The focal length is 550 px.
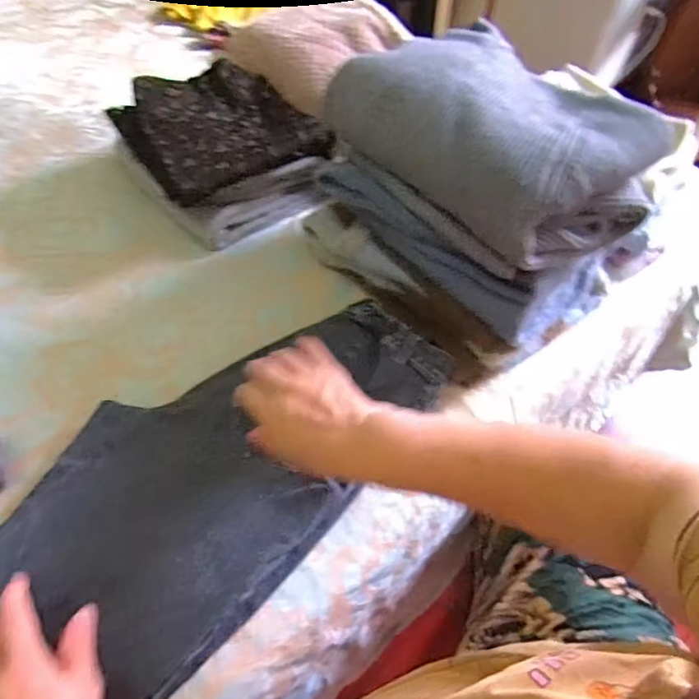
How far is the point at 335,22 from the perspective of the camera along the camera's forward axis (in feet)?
2.928

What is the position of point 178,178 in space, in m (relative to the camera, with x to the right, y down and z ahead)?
(-0.218, -0.217, 0.700)

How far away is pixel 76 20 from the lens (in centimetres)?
122.1

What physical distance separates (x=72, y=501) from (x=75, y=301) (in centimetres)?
28.3

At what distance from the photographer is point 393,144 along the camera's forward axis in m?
0.600

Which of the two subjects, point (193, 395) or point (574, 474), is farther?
point (193, 395)

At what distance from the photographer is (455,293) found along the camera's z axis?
642 mm

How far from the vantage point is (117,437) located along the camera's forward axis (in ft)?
1.913

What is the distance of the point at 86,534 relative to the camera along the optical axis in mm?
537

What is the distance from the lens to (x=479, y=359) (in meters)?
0.665

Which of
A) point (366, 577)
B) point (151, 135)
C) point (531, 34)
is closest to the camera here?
point (366, 577)

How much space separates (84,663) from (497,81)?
661 millimetres

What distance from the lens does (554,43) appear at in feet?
6.641

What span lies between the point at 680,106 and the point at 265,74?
2273 millimetres

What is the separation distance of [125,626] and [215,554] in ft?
0.322

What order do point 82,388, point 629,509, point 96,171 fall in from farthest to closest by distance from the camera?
point 96,171
point 82,388
point 629,509

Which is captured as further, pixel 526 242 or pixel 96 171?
pixel 96 171

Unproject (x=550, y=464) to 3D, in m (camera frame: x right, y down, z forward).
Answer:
(0.140, 0.080, 0.384)

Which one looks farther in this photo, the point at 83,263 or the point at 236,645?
the point at 83,263

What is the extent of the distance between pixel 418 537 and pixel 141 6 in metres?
1.395

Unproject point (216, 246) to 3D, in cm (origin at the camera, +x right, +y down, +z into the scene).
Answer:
(-19.1, -14.8, 79.2)

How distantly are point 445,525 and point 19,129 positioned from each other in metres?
0.960

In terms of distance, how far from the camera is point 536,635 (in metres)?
0.557
